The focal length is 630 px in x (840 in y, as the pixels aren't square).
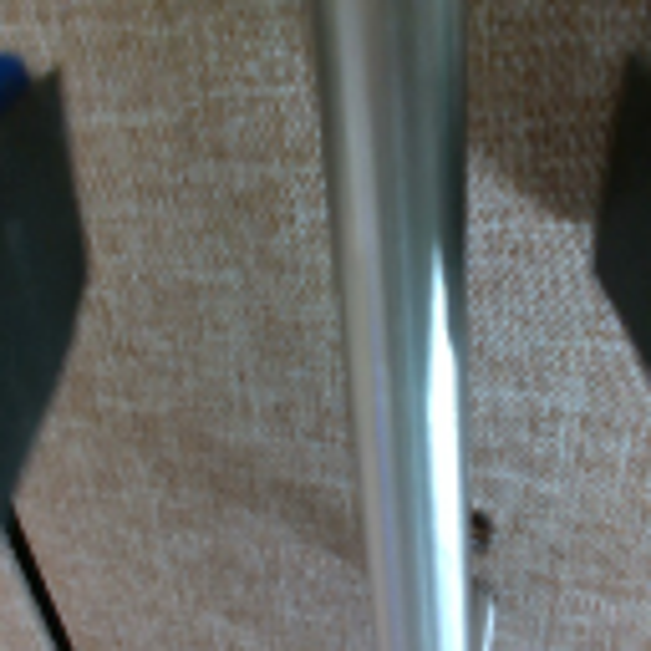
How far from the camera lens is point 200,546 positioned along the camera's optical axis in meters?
0.124

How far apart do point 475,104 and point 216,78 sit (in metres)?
0.032

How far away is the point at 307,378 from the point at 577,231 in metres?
0.042

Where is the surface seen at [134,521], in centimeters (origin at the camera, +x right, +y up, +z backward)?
(-3.8, -3.0, -12.6)

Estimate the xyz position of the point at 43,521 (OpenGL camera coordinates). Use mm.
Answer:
(-61, -32, -136)

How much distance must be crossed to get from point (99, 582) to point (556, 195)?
0.115 metres

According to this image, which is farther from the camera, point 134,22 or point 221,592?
point 221,592

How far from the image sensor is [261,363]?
98 mm

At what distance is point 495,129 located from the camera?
0.240 ft

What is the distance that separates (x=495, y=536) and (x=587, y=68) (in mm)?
57

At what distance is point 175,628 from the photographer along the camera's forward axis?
5.49 inches

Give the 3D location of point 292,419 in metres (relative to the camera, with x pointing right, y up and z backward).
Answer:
(-0.006, -0.012, -0.102)

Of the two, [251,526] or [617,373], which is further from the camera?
[251,526]

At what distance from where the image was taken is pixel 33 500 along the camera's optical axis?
13.3 cm

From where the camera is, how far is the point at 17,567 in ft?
0.508

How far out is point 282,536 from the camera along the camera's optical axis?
0.379 ft

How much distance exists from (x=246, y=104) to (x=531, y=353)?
0.147 ft

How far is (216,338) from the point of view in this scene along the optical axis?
9.9cm

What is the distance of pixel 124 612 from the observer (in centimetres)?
14.2
